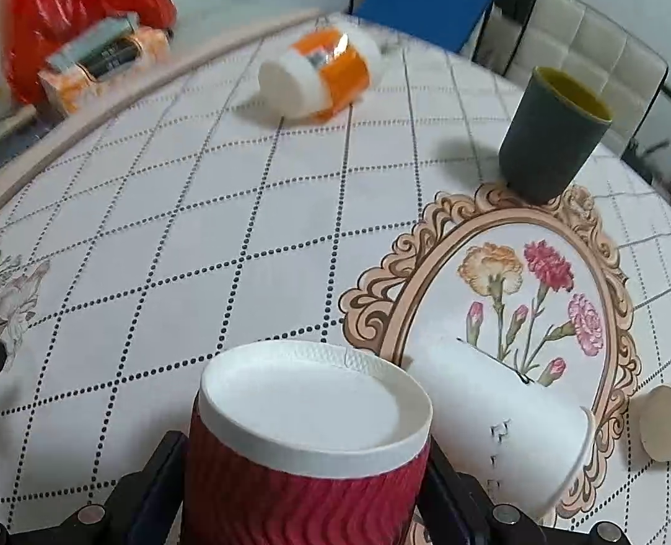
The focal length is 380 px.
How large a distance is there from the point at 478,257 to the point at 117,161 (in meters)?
0.286

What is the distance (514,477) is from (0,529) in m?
0.158

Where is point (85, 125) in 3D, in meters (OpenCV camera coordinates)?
(-0.242, -0.161, 0.305)

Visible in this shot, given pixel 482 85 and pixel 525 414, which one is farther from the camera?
pixel 482 85

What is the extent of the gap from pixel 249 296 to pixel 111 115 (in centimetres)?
26.6

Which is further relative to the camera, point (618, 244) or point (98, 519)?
point (618, 244)

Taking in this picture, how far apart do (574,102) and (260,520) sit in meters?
0.330

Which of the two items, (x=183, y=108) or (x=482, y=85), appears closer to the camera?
(x=183, y=108)

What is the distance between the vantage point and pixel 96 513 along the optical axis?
6.1cm

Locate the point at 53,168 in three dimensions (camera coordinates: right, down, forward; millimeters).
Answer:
(-248, -108, 269)

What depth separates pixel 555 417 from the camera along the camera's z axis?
0.117 metres

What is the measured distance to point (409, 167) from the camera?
0.936 ft

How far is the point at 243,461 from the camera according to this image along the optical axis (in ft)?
0.230

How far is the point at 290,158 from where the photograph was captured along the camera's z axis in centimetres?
27.8

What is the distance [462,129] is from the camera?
33.0 centimetres

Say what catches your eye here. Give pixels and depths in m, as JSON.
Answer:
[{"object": "dark green cup", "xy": [554, 135], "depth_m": 0.241}, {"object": "red ribbed paper cup", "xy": [294, 544], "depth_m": 0.065}, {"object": "white paper cup", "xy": [505, 432], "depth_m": 0.117}, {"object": "orange-white container", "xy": [319, 76], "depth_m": 0.288}]

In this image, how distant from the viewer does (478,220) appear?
0.263m

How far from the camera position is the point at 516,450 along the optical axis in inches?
4.47
